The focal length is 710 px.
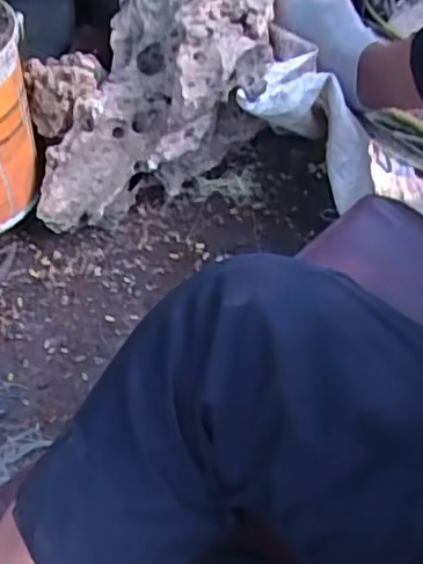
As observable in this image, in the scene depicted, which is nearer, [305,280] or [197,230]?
[305,280]

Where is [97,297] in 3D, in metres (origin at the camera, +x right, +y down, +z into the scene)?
(-0.121, 0.017, 0.749)

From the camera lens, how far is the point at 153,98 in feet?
2.392

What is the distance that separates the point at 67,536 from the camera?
42.3 centimetres

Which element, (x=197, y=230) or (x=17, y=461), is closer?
(x=17, y=461)

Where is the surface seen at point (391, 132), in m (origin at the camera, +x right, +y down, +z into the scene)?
(0.210, -0.174, 0.865)

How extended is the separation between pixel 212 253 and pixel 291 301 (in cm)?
39.5

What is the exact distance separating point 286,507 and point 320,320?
0.359ft

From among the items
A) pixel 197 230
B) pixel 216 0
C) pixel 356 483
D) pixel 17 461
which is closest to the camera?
pixel 356 483

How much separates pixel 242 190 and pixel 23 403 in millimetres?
356

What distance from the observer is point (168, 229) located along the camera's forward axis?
2.707ft

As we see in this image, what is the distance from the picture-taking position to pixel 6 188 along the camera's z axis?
28.44 inches

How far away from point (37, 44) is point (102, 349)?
397mm

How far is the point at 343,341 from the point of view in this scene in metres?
0.415

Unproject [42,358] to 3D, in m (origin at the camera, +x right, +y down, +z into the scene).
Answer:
(-0.172, 0.077, 0.707)

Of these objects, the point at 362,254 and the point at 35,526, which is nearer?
the point at 35,526

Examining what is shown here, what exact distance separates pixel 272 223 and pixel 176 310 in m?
0.423

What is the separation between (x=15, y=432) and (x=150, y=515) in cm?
26.8

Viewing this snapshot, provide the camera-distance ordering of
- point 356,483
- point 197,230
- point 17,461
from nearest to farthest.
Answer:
point 356,483 → point 17,461 → point 197,230

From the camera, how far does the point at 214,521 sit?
434 millimetres

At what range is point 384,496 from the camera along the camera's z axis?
0.396 metres

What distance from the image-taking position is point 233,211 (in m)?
0.833

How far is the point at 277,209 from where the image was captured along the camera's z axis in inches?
33.11
